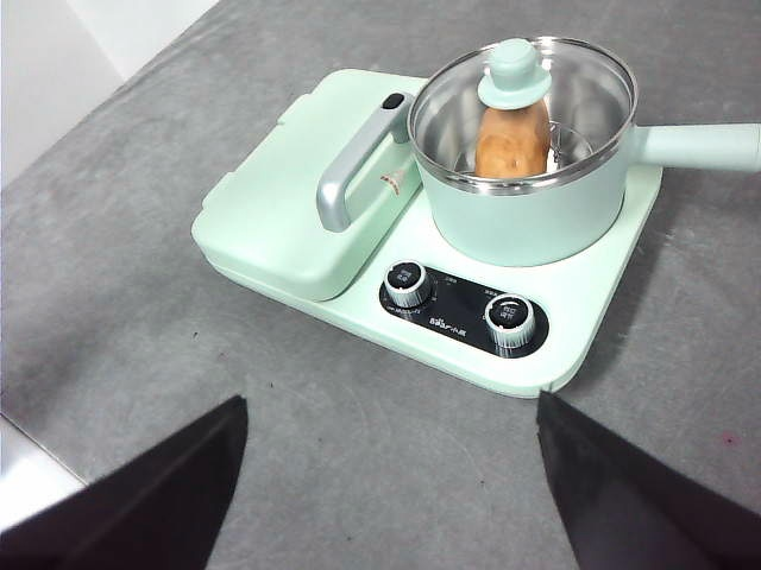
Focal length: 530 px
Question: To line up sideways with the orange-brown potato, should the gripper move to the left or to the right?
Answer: right

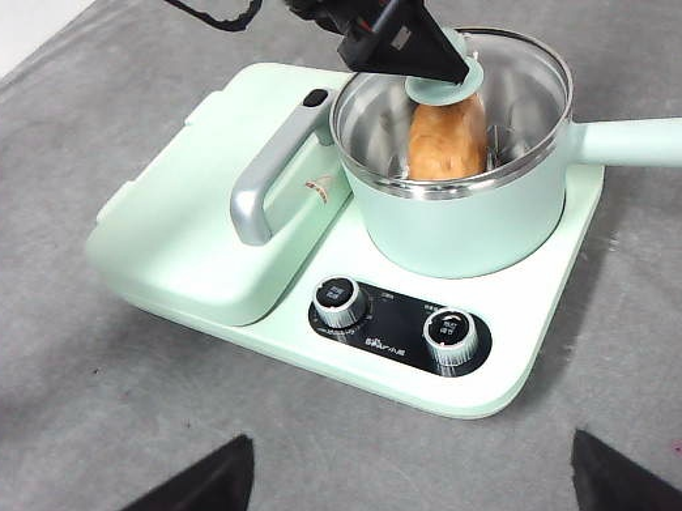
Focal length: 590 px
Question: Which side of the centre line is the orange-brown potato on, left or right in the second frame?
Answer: right

